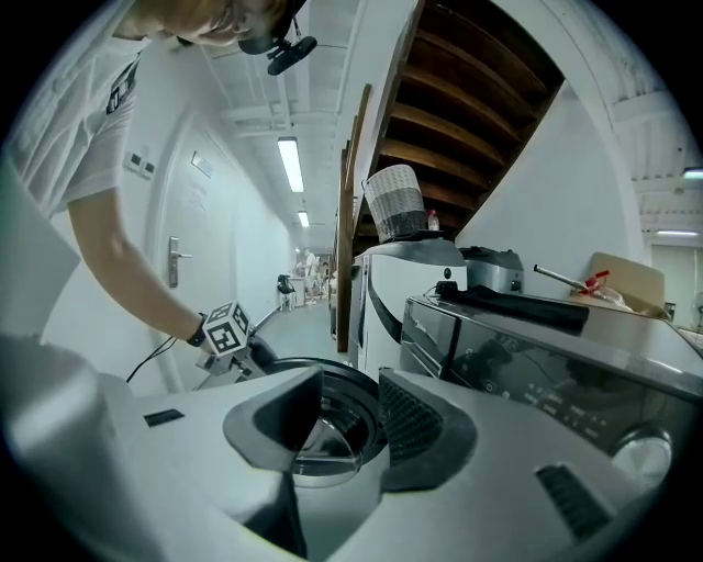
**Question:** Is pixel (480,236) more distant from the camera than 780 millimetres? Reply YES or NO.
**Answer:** YES

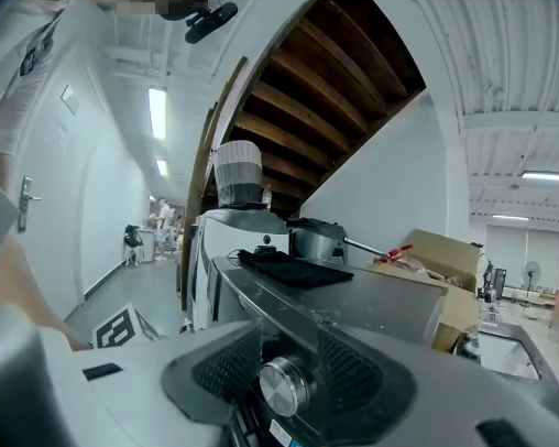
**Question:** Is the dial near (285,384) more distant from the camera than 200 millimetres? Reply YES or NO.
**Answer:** NO

